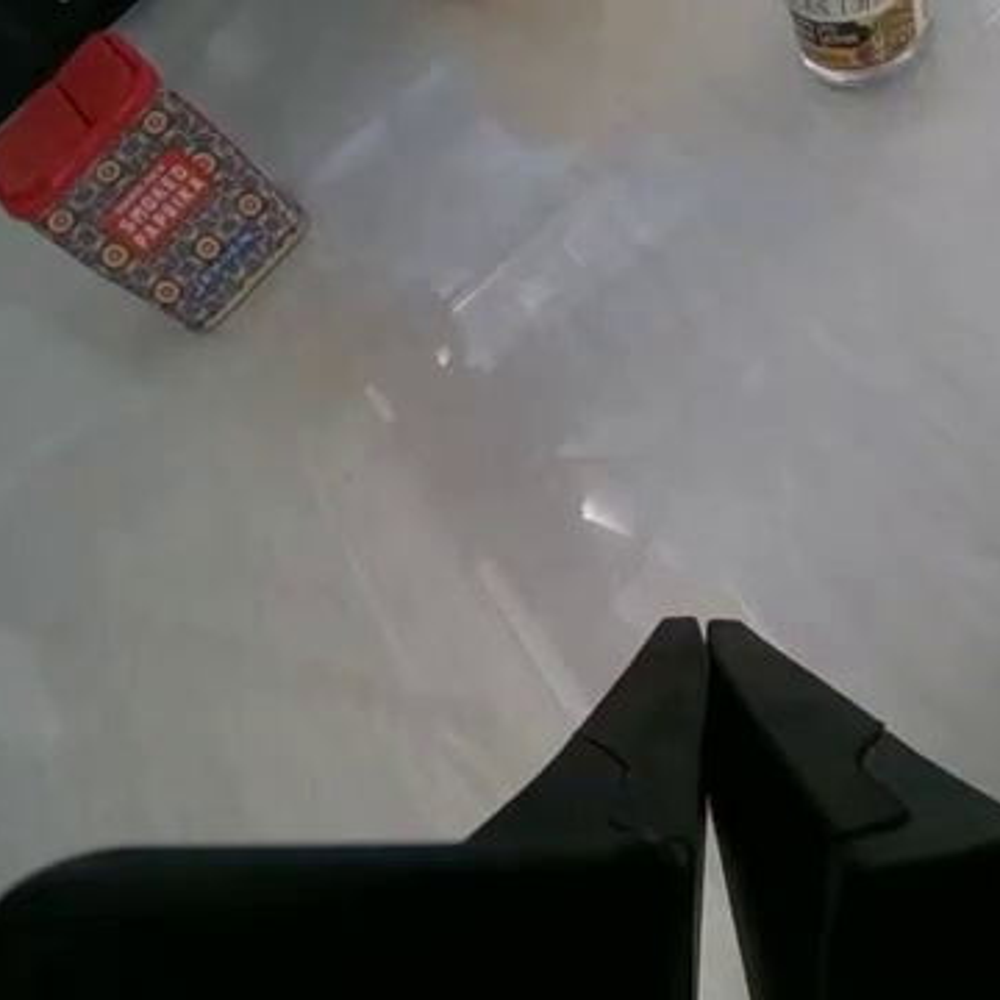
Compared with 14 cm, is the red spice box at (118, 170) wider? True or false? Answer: false
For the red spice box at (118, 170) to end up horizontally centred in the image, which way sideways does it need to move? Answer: right
